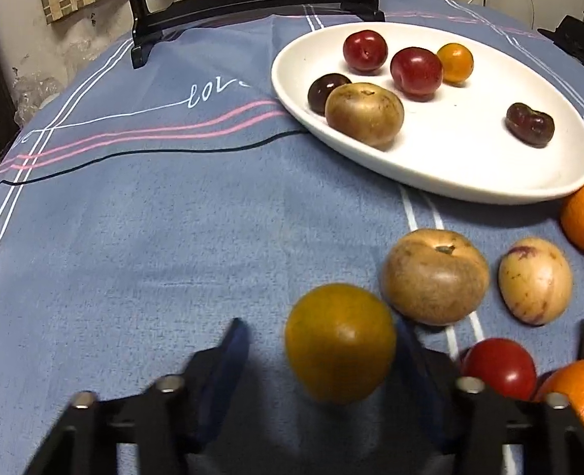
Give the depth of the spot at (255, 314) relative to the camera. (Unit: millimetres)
127

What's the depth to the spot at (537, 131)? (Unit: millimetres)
164

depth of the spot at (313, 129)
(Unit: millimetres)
153

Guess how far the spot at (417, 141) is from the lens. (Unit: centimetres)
18.1

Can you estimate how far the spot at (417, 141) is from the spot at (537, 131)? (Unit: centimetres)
9.8

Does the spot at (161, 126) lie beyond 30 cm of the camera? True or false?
False.

